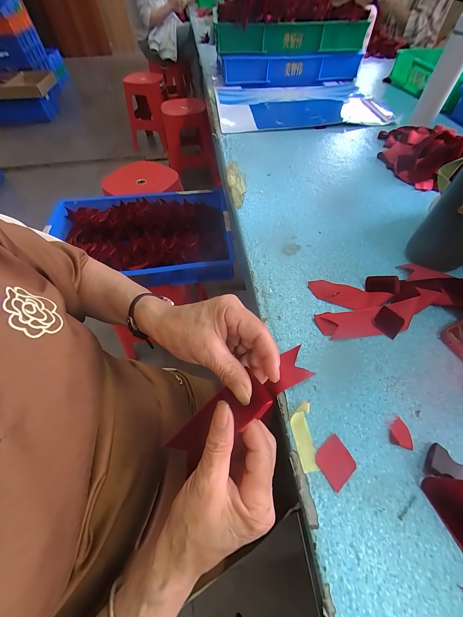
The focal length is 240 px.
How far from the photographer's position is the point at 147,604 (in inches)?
6.62

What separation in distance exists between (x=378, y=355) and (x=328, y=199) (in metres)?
0.349

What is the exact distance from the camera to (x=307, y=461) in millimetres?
240

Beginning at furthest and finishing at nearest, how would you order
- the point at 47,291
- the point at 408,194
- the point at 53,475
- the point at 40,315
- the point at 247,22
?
the point at 247,22, the point at 408,194, the point at 47,291, the point at 40,315, the point at 53,475

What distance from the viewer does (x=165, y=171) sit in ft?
3.643

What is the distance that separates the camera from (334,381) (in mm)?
282

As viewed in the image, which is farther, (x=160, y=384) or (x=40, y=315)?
(x=160, y=384)

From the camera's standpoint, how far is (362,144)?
61.6cm

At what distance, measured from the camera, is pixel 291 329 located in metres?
0.322

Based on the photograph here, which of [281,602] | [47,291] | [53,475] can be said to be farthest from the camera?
[281,602]

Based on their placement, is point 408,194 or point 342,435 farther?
point 408,194

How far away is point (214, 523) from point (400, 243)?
18.32 inches

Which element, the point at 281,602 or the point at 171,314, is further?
the point at 281,602

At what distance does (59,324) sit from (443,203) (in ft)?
1.593

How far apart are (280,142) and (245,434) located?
0.716 meters

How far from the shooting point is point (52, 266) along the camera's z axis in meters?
0.256

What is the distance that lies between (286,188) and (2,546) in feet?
1.976

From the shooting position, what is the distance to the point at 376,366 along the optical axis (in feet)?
0.955

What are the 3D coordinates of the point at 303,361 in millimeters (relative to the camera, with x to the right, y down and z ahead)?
(90, 66, 299)

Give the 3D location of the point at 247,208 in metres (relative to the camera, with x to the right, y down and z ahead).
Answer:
(0.033, -0.204, 0.478)

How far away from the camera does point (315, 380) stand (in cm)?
28.4

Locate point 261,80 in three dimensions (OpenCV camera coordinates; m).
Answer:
(0.116, -0.864, 0.873)

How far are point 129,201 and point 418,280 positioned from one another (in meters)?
0.842
